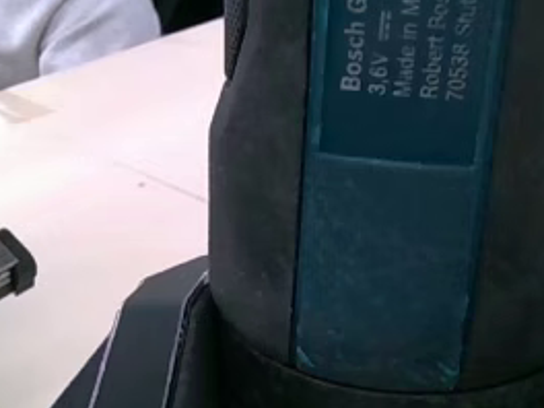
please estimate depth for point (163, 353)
Approximately 6.9 centimeters.
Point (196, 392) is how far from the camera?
Depth: 7.1 centimeters.
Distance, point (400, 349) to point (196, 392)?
Looks like 1.9 centimeters.
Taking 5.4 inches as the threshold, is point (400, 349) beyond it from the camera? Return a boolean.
False
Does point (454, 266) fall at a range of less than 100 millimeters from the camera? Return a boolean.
True
